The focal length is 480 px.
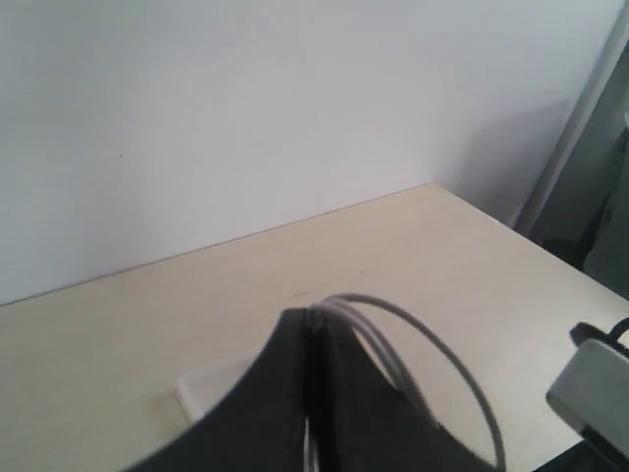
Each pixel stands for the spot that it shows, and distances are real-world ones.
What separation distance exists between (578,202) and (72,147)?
65.13 inches

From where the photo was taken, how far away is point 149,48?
48.5 centimetres

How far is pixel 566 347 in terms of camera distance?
2.121 feet

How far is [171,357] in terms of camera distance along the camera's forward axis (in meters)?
0.521

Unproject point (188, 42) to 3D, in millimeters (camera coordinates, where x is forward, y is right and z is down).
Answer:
(506, -130, -178)

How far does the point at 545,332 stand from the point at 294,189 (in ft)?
1.330

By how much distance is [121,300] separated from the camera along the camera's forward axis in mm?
578

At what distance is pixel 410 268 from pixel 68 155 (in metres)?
0.482

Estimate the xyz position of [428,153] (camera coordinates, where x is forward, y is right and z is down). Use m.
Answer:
(0.919, 0.218, -0.114)

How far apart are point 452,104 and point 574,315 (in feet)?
1.326

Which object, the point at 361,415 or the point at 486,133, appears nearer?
the point at 361,415

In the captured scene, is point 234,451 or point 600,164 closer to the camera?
point 234,451

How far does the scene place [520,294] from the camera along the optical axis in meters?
0.728

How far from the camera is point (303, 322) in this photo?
0.349ft

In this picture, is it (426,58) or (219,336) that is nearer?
(219,336)

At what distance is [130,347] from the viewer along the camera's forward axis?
0.523 metres

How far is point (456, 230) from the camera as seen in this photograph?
85.6cm
